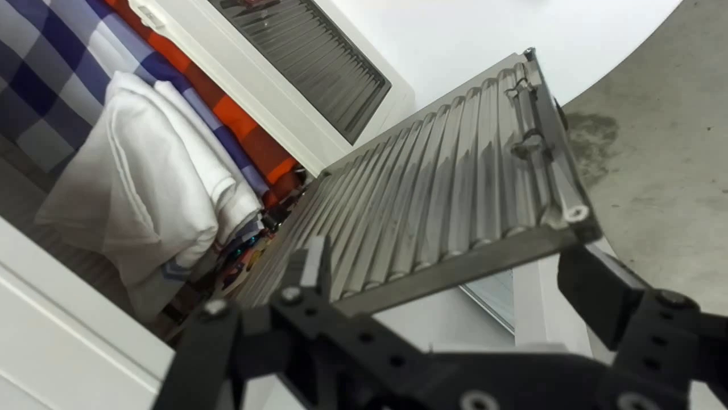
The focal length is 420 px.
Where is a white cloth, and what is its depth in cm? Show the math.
Pixel: (145, 189)
Endpoints: (87, 140), (206, 251)
Size in pixels = sqrt((206 - 87)**2 + (251 - 140)**2) = 163 px
Real size ~ 13.6 cm
Distance = focal length * real size / size in pixels = 420 * 13.6 / 163 = 35.0 cm
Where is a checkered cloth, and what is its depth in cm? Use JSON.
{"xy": [69, 43], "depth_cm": 38.1}
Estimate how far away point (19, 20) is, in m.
0.38
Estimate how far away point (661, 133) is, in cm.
127.4
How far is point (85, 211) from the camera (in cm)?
37.2
